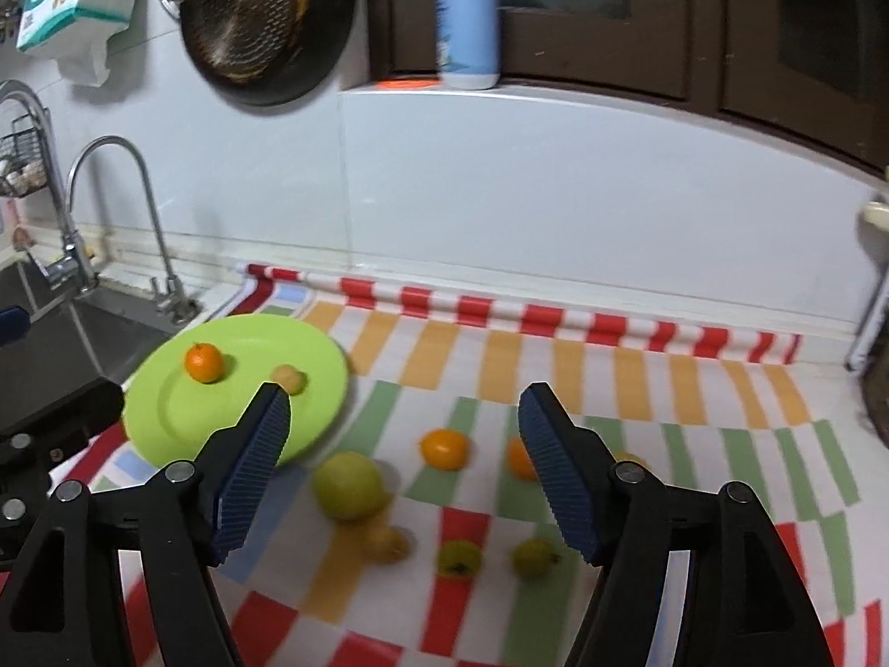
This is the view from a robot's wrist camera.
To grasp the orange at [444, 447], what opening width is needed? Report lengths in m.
0.038m
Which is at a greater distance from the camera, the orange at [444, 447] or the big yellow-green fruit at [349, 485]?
the orange
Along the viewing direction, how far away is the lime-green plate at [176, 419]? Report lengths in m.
0.325m
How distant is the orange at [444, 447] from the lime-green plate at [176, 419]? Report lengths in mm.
243mm
